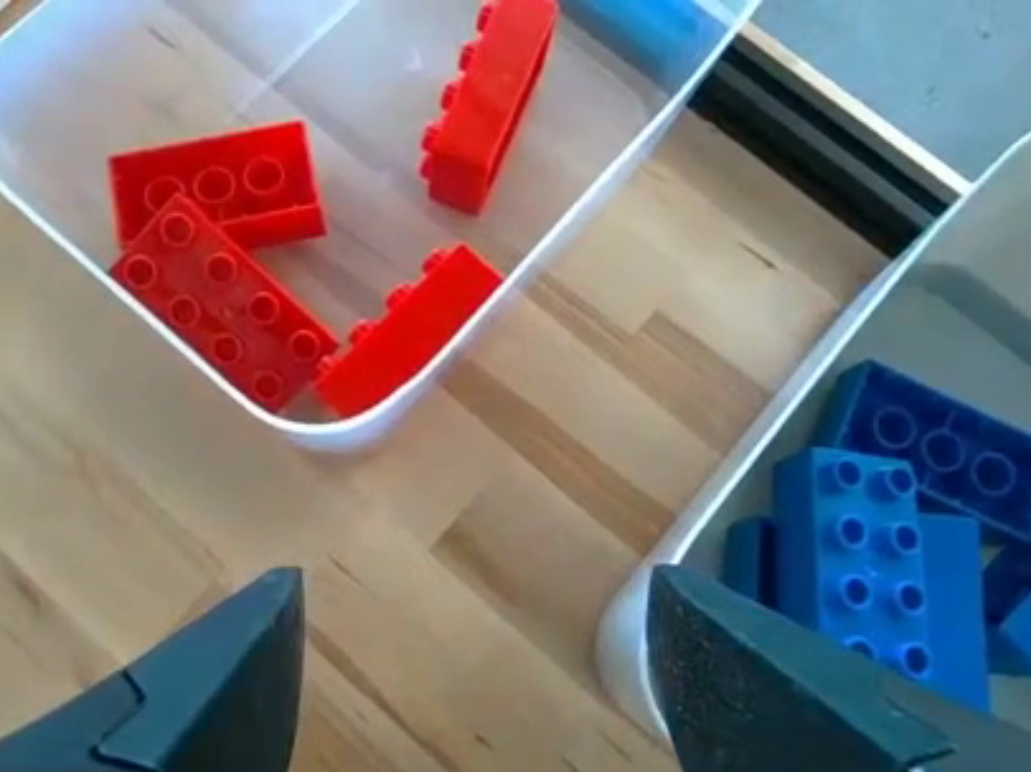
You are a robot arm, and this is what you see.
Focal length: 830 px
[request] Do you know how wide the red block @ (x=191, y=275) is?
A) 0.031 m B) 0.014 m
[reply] A
